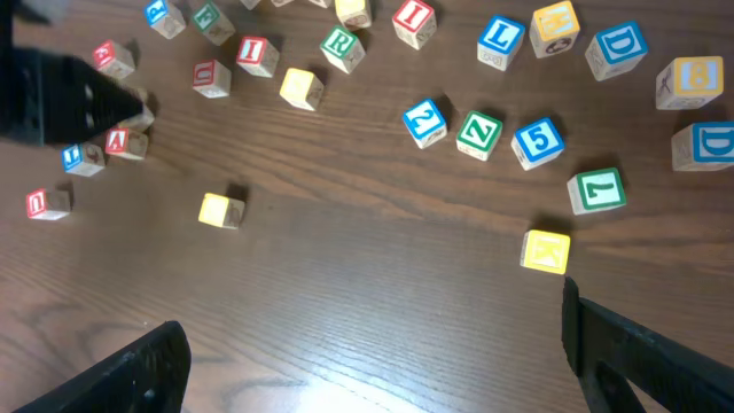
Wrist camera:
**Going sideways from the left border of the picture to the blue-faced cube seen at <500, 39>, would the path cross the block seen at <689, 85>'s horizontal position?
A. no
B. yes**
A. no

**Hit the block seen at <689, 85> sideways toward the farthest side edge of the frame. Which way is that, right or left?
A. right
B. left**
B. left

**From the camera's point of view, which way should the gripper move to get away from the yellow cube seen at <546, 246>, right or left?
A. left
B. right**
A. left

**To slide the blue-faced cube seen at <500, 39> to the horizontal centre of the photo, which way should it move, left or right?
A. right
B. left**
B. left

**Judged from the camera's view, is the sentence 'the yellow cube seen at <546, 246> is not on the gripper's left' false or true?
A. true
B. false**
A. true

